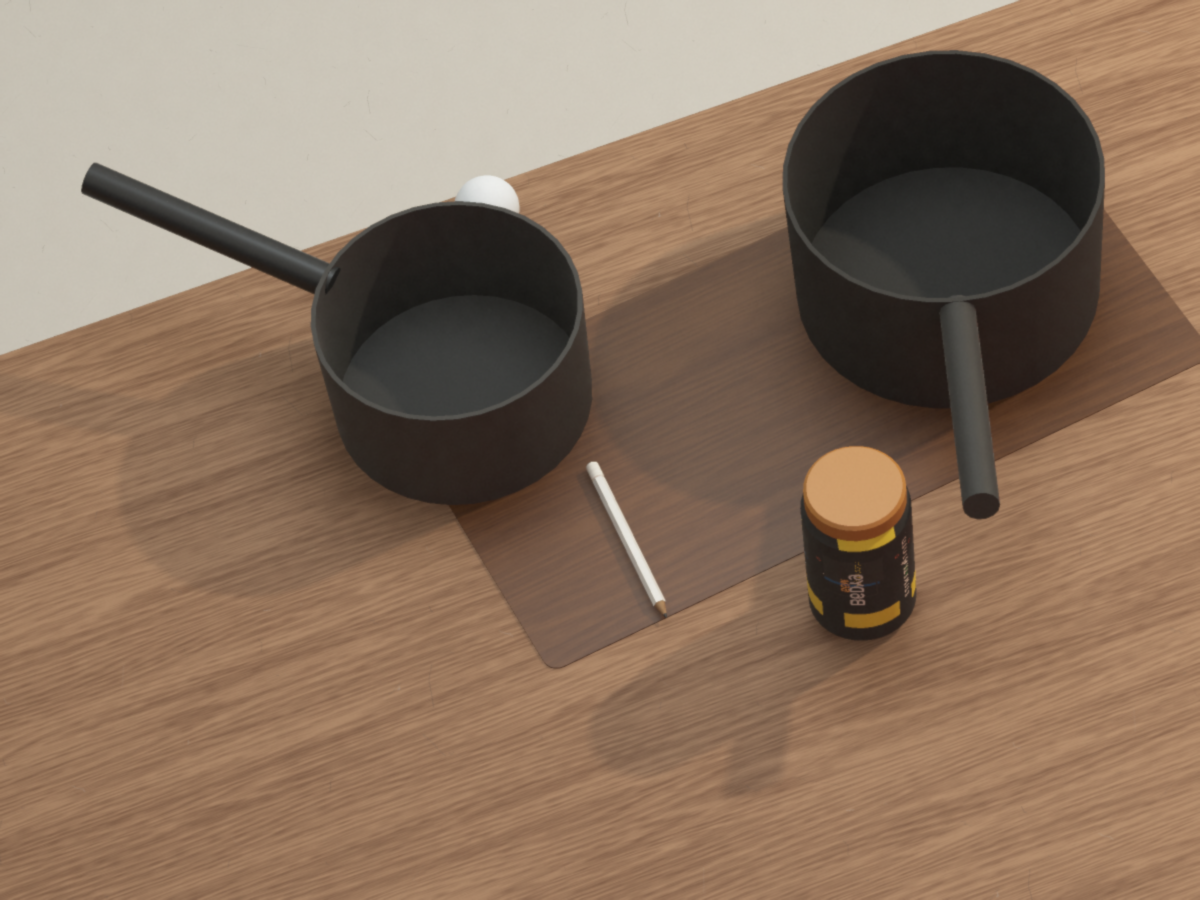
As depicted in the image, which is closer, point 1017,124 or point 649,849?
point 649,849

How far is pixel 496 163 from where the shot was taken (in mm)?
3888

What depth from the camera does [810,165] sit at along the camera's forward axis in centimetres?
283.0

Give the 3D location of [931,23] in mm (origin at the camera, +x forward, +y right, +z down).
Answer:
(3936, 293, -377)

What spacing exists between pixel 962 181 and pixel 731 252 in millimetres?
158

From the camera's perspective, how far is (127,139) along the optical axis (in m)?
3.941

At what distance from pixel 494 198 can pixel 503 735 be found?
0.384 metres

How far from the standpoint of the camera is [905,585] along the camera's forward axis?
267.5 cm

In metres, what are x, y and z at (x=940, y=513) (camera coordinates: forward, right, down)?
(2.756, 0.211, 0.039)

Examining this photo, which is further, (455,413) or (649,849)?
(455,413)

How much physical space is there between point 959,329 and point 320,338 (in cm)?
40.2

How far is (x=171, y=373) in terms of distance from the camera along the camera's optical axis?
2.871 metres

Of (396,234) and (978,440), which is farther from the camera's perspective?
(396,234)

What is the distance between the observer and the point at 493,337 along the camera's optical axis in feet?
9.378

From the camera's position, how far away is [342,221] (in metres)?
3.866

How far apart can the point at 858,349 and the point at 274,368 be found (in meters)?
0.381

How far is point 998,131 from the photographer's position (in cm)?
286.5
